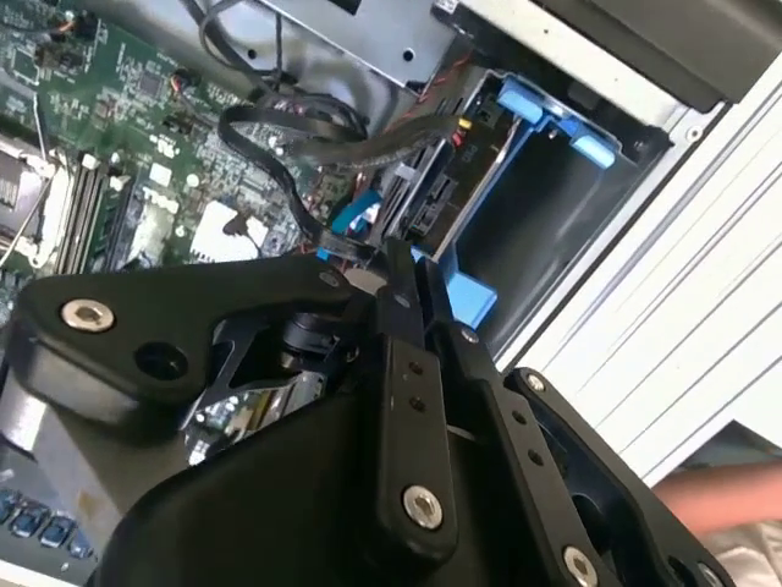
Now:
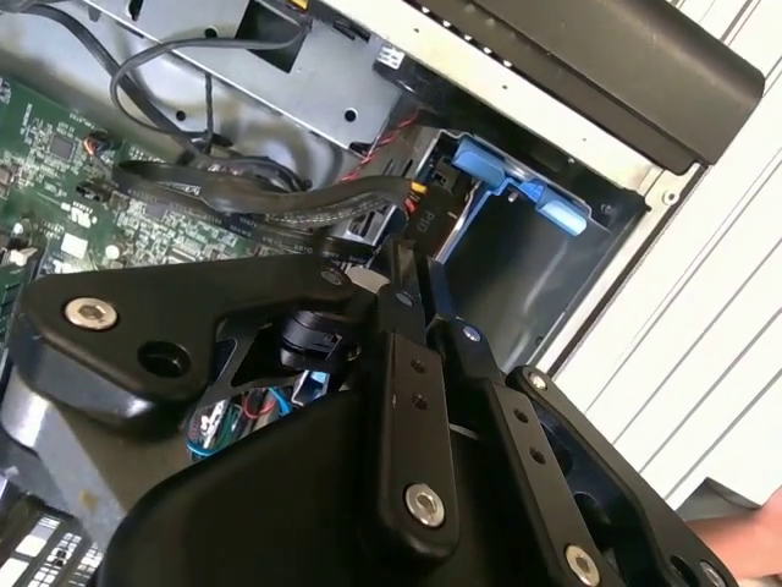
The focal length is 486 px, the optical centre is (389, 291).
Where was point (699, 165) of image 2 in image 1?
[724, 104]
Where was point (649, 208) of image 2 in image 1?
[672, 144]
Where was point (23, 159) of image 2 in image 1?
[118, 95]
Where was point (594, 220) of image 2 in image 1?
[624, 155]
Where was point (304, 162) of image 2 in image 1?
[363, 98]
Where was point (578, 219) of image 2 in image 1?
[608, 154]
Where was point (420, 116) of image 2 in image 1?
[472, 57]
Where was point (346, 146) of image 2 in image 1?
[403, 84]
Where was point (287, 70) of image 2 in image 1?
[353, 12]
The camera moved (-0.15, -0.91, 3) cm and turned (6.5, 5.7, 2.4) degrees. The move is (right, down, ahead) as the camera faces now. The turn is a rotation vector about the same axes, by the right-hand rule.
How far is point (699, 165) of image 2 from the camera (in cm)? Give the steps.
Same point in image 1: (724, 104)
Lens distortion: small
Corrected for the turn = (724, 104) rotated by (-6.5, -5.7, -2.4) degrees = (641, 162)
Shift in x = 641 - 699 = -58 px
Pixels from centre = 641 - 389 = 252 px
Depth = (focal length * move right - pixels from centre * move ahead) / shift = (486 * (-0.15) - 252 * 3) / (-58) = (-72.9 - 756) / (-58) = -828.9 / (-58) = 14.3 cm
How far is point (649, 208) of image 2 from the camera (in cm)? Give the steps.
Same point in image 1: (672, 144)
Lens distortion: small
Corrected for the turn = (672, 144) rotated by (-6.5, -5.7, -2.4) degrees = (599, 198)
Shift in x = 599 - 649 = -50 px
Pixels from centre = 599 - 389 = 210 px
Depth = (focal length * move right - pixels from centre * move ahead) / shift = (486 * (-0.15) - 210 * 3) / (-50) = (-72.9 - 630) / (-50) = -702.9 / (-50) = 14.1 cm
